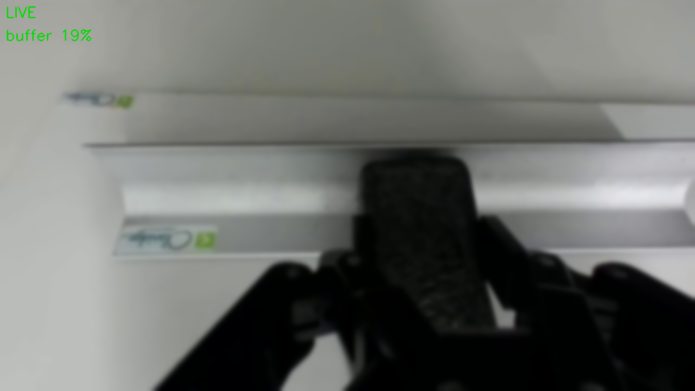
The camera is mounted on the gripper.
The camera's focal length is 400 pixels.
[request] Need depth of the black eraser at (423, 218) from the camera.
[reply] Looks like 16.3 centimeters.
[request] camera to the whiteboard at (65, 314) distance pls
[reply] 19.2 centimeters or so.
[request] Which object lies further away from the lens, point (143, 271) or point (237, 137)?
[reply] Farther: point (237, 137)
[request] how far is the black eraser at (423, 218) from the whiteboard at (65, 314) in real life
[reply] My estimate is 17.6 centimeters.
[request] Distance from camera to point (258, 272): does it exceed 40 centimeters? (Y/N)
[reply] N
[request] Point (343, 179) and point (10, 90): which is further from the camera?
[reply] The farther one is point (10, 90).
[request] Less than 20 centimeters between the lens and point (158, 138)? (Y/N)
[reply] N
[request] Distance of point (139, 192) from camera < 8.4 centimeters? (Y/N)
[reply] N
